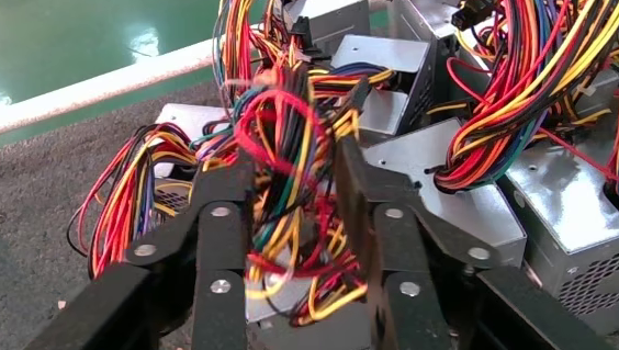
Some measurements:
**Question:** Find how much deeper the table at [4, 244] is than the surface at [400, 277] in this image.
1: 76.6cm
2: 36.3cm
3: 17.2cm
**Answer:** 2

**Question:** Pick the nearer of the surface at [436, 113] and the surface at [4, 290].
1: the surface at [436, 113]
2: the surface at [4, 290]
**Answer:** 1

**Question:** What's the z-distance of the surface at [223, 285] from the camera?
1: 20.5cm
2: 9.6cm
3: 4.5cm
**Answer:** 2

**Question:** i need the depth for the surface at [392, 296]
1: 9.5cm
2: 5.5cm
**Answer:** 1

